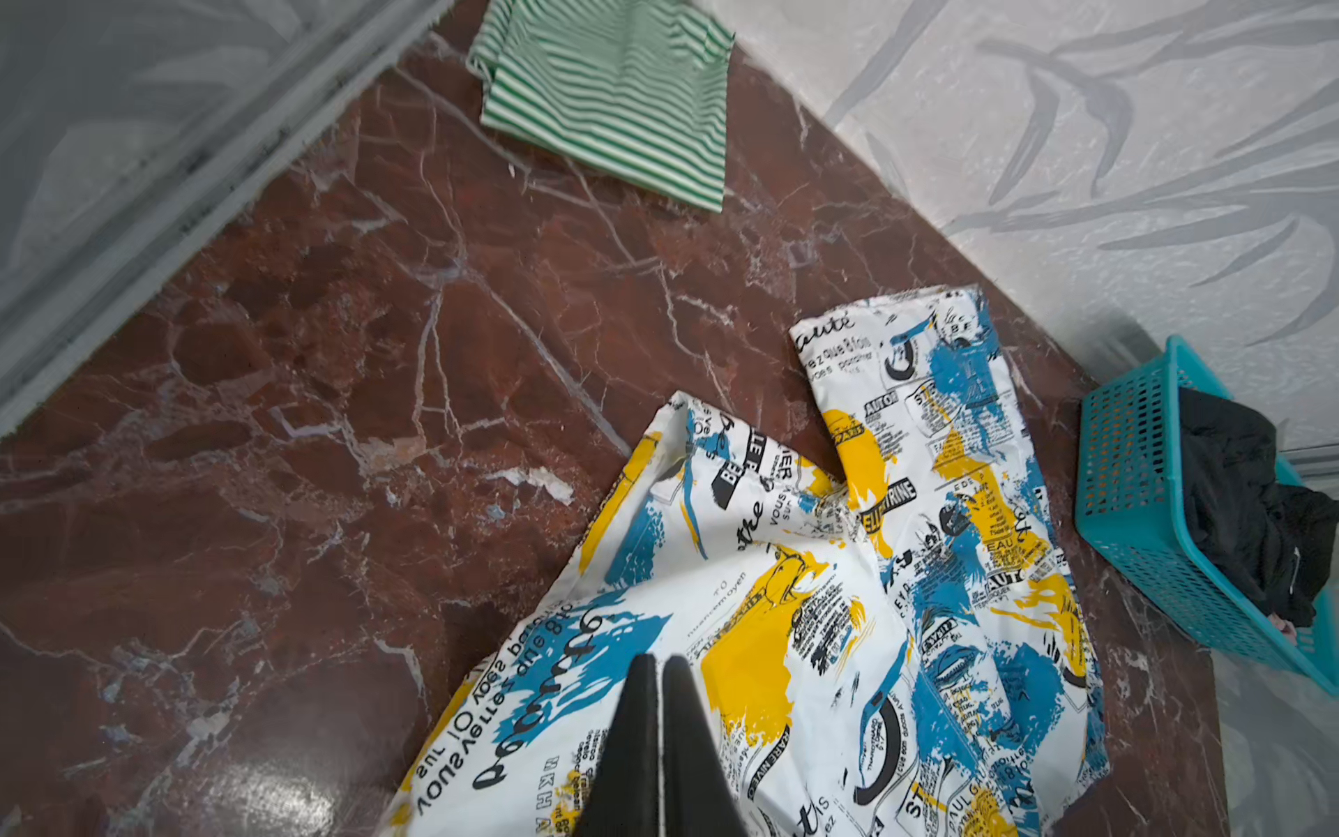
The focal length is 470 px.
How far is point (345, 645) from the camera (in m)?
0.240
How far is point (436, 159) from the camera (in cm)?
32.0
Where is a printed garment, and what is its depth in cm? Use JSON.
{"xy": [872, 617], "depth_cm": 33.5}
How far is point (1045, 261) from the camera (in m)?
0.593
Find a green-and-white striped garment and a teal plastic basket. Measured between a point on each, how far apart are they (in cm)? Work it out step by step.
Green-and-white striped garment: pixel (602, 77), depth ≈ 36.4 cm
Teal plastic basket: pixel (1127, 503), depth ≈ 50.0 cm
Difference across the image ≈ 63.6 cm
Depth difference = 50.0 - 36.4 = 13.6 cm
Distance = √(difference across the image² + depth difference²) = √(63.6² + 13.6²) = 65.0 cm
